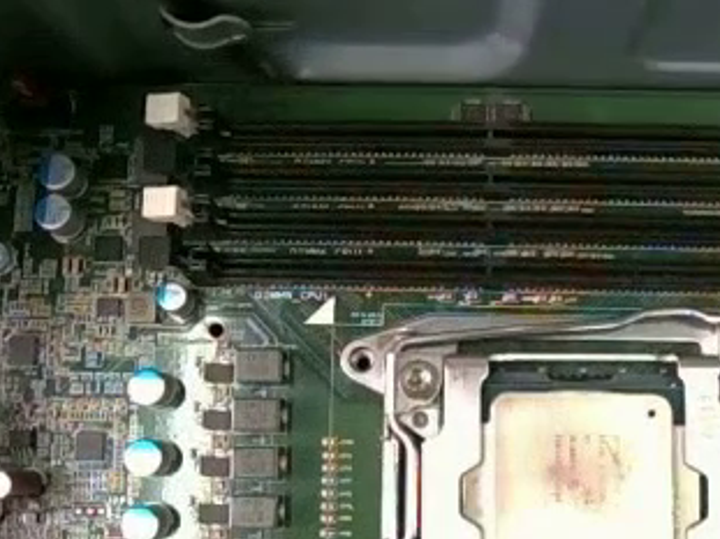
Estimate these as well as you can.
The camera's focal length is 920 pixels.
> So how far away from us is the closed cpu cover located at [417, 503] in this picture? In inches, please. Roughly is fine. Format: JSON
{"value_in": 7}
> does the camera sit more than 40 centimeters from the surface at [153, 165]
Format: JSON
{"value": false}
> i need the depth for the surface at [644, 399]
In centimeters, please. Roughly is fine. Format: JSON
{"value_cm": 19}
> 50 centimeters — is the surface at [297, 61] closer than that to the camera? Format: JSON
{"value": true}
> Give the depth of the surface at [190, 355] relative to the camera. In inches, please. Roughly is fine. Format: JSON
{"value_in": 8}
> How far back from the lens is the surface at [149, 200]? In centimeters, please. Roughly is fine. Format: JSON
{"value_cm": 19}
